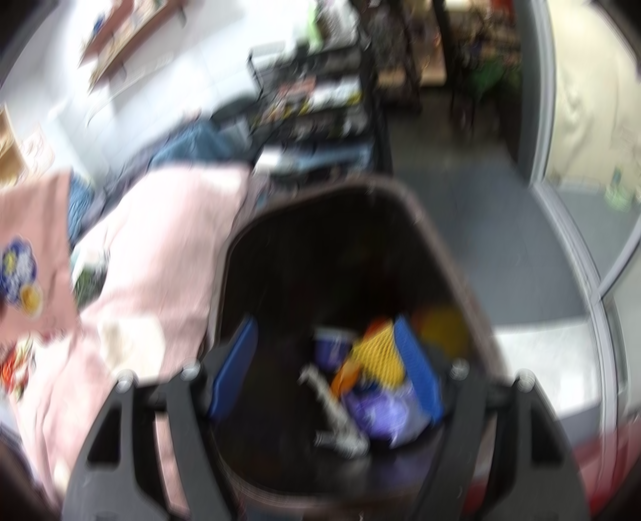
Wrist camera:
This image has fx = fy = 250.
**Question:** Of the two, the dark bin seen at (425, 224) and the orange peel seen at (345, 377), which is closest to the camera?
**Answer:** the dark bin

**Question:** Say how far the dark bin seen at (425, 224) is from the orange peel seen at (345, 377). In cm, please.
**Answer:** 27.4 cm

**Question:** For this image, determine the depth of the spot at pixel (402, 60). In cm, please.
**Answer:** 212.3 cm

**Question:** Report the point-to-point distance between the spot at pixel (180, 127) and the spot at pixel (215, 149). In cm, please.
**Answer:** 23.4 cm

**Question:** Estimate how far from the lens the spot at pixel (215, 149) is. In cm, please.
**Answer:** 110.7 cm

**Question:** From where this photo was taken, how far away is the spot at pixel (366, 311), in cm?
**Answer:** 43.9 cm

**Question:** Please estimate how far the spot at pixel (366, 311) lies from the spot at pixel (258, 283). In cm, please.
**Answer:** 22.2 cm

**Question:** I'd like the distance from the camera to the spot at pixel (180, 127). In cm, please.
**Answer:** 95.5 cm

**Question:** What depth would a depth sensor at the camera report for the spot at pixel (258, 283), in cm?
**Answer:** 29.8 cm

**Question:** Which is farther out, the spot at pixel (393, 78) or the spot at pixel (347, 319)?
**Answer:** the spot at pixel (393, 78)

